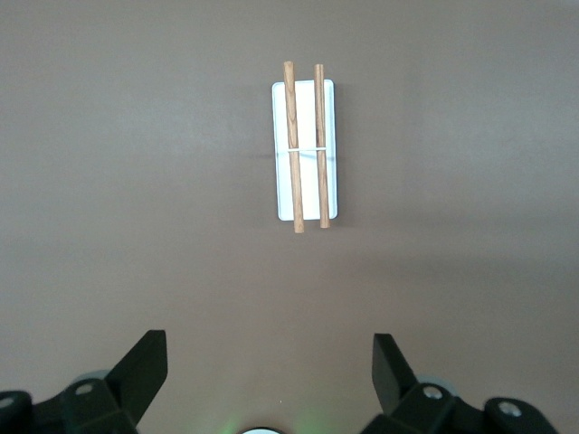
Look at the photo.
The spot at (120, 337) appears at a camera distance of 69.2 cm.
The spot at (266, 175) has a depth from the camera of 63.3 cm.
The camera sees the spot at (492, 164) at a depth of 61.2 cm.
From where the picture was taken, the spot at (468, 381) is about 67.0 cm away.
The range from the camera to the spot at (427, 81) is 59.7 cm.
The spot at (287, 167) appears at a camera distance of 61.4 cm.
